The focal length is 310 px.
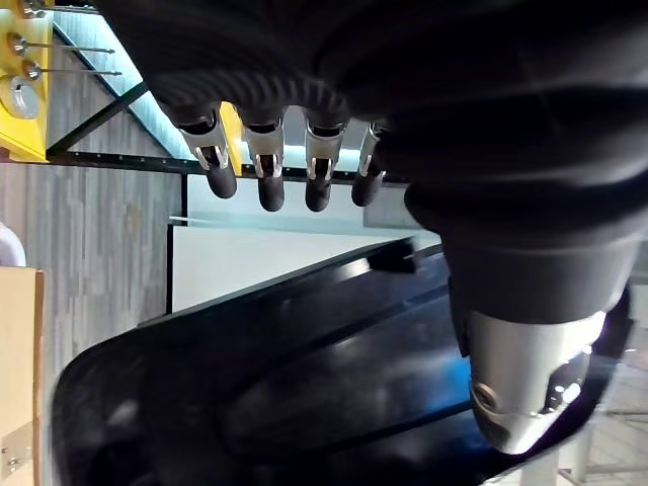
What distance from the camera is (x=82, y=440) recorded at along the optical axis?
0.537 ft

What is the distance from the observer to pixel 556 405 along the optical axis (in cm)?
10.1

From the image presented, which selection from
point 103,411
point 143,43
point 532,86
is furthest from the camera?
point 103,411

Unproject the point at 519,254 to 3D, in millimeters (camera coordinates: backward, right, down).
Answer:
(-60, 37, 0)

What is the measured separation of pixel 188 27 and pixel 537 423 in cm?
15.5

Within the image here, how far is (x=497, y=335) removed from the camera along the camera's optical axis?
0.273 ft

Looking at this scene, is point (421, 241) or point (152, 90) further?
point (421, 241)

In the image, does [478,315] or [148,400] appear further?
[148,400]

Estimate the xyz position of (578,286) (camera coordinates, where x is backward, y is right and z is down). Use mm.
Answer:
(-65, 53, 7)

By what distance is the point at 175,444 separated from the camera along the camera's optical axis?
172mm

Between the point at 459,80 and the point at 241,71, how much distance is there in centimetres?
5.0

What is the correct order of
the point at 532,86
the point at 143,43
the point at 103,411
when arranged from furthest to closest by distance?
the point at 103,411
the point at 143,43
the point at 532,86

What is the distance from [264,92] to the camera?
0.08m

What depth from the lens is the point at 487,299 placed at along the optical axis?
2.99 inches

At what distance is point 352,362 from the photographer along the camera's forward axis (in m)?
0.18

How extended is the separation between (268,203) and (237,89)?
0.355ft

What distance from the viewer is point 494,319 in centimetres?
7.9

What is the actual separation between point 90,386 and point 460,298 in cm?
19.1

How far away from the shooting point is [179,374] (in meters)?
0.17

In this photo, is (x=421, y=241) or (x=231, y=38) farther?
(x=421, y=241)

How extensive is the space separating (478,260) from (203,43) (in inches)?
3.01

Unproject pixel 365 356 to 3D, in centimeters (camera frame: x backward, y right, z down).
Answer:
(-18.1, 2.0, 6.1)
